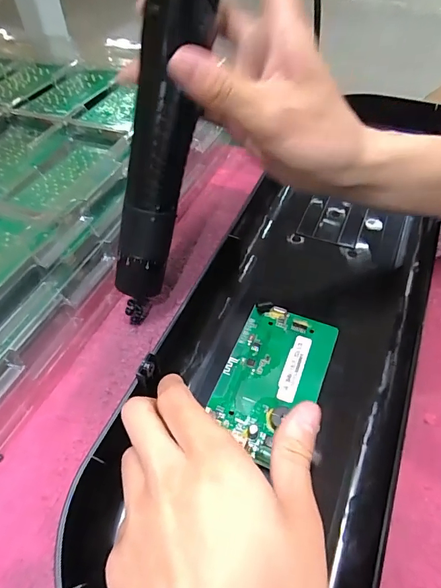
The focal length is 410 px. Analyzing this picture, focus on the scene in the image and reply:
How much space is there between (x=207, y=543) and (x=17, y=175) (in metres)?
0.312

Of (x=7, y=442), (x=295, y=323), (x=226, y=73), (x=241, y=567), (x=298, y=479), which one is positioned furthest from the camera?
(x=295, y=323)

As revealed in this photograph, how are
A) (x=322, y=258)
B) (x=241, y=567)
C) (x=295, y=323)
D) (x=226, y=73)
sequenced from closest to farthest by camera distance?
(x=241, y=567)
(x=226, y=73)
(x=295, y=323)
(x=322, y=258)

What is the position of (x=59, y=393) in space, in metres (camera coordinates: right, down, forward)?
(-0.107, 0.066, 0.266)

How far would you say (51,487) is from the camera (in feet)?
0.749

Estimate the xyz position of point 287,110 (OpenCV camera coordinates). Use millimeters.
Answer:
(33, -93, 213)

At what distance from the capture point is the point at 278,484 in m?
0.180

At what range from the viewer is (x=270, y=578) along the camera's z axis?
0.143 metres

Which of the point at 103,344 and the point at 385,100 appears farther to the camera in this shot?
the point at 385,100

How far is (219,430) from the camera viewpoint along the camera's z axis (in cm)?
18.5

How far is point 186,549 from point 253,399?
4.56 inches

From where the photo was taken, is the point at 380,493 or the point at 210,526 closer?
the point at 210,526

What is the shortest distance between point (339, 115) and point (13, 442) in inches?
10.47

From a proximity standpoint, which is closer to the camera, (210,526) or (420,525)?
(210,526)

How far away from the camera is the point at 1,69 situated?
0.448 metres

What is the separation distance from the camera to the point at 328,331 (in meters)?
0.286

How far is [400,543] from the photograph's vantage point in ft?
0.701

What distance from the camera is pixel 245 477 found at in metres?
0.167

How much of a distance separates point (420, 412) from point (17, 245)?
0.931 feet

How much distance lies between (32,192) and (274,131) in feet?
0.667

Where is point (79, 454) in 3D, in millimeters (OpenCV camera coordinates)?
(-84, 96, 241)

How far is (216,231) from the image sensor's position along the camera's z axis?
362mm

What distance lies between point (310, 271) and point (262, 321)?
0.438 ft
